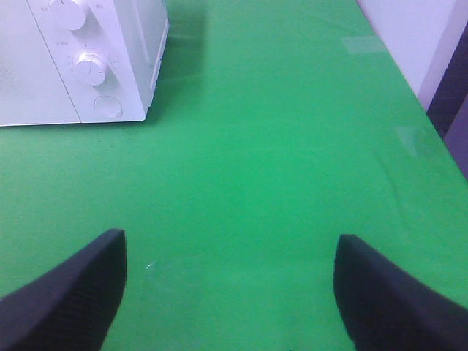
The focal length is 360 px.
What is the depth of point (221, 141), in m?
0.511
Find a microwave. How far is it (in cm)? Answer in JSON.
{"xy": [80, 60], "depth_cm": 43.1}
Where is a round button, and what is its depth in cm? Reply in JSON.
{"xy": [107, 105], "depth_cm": 49.4}
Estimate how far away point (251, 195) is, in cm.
44.7
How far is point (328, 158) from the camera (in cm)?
48.4
